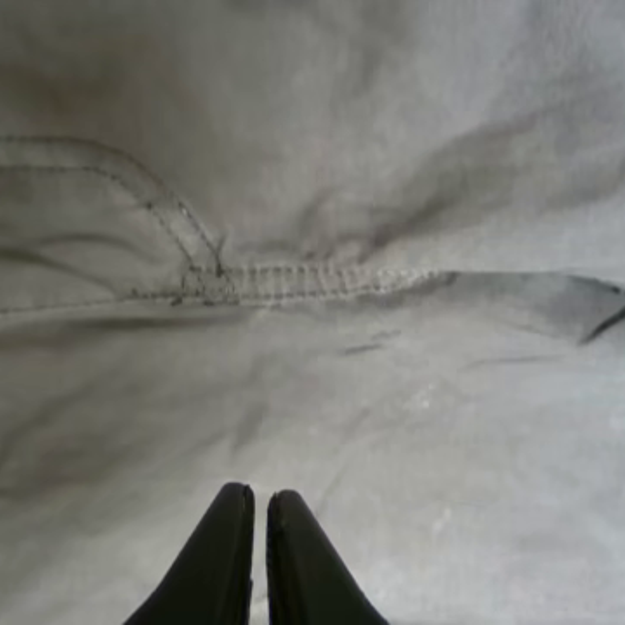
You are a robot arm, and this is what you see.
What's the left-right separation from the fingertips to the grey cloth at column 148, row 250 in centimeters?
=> 3.1 cm to the left.
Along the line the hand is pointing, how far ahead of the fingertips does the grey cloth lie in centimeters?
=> About 7.4 cm.
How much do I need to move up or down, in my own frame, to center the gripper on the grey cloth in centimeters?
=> 2.0 cm up.
